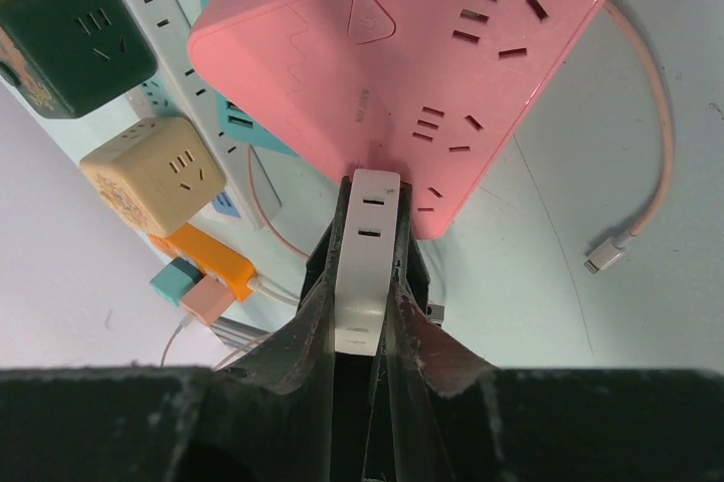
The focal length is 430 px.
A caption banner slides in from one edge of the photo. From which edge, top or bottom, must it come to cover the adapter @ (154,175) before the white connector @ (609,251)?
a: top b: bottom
a
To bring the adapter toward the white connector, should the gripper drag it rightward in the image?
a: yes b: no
a
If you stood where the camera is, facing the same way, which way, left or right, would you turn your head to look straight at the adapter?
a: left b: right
a
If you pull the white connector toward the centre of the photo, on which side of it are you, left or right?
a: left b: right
a
